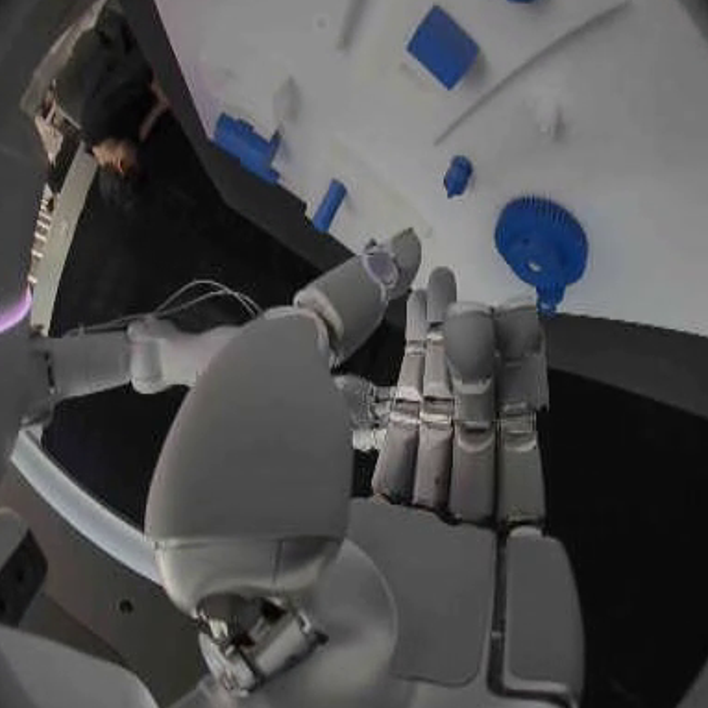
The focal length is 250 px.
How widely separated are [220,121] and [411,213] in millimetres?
188

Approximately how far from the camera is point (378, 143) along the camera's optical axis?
0.488 ft

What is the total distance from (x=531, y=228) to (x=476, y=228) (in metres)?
0.058

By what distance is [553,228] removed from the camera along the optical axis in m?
0.102

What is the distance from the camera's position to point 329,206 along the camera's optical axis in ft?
0.640

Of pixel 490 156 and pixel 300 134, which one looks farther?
pixel 300 134

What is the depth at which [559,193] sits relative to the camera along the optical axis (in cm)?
9.3

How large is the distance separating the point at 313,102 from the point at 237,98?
70 mm

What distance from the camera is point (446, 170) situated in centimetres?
13.8

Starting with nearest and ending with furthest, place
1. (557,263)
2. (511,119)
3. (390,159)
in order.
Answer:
(511,119) → (557,263) → (390,159)

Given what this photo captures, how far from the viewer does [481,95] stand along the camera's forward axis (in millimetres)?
77

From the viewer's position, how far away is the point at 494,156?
105mm

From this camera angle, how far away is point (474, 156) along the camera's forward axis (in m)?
0.114

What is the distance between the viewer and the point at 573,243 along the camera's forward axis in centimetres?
9.9

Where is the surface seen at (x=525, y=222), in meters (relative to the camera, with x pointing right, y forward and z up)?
(0.098, 0.114, 0.060)

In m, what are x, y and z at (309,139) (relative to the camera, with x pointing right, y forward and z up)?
(-0.039, 0.182, 0.147)

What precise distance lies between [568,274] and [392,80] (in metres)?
0.136

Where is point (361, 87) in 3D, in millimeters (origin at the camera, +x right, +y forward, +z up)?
(3, 113, 123)

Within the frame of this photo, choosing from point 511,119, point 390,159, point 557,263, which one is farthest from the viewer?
point 390,159

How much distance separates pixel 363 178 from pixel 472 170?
0.089 m

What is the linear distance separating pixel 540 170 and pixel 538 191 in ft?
0.042

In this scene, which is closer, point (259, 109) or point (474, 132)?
point (474, 132)

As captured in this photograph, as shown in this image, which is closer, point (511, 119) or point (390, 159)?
point (511, 119)
